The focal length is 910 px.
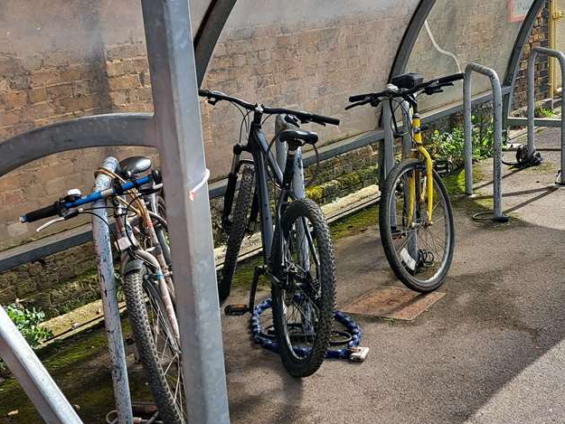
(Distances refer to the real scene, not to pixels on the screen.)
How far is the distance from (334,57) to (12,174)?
7.81ft

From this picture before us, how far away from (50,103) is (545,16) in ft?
22.5

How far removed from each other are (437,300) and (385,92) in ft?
3.90

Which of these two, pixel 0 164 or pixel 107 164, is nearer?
pixel 0 164

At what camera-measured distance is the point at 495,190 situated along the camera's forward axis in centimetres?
615

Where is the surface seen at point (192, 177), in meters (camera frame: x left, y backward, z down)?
(0.19, -1.91, -0.07)

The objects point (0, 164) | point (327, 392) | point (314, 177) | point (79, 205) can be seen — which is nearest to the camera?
point (0, 164)

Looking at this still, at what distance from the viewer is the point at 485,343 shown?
14.2 feet

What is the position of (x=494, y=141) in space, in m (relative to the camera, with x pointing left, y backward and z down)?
(-1.35, -5.70, -0.45)

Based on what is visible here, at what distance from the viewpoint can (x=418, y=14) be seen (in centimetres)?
648

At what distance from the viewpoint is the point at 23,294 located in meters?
4.63

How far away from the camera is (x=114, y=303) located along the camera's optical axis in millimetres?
3579

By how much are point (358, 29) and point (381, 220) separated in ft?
5.92

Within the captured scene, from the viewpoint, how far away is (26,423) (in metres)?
3.91

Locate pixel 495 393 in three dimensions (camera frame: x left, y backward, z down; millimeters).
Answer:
(-917, -3847, 781)

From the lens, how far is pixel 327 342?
3973 millimetres

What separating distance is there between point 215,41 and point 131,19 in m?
0.49

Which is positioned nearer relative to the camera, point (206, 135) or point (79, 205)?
point (79, 205)

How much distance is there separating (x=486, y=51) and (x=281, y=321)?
4266 millimetres

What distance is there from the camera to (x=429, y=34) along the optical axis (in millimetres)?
6814

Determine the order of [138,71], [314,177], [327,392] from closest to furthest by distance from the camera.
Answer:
[327,392]
[138,71]
[314,177]

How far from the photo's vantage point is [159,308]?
357cm
